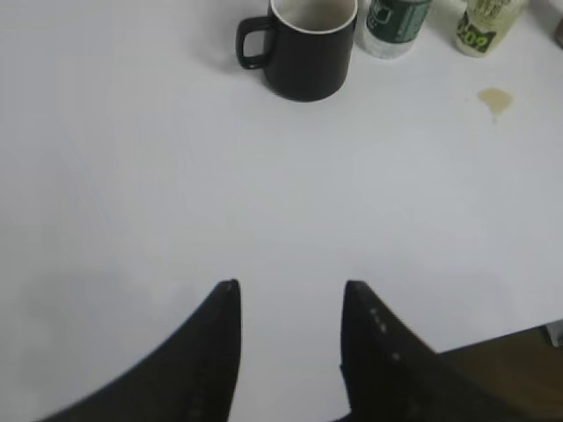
[request] How much reach is still needed along the approach axis to get level with the handle at (249, 25), in cm?
[reply] 32.6 cm
[request] How far past the fingertips, in the pointing direction, is the bottle at (391, 25), in cm?
[reply] 37.7 cm
[request] Distance and direction, both horizontal and vertical, from the gripper's aim to the handle at (249, 25), in cm?
[reply] left by 3.4 cm, up by 7.6 cm
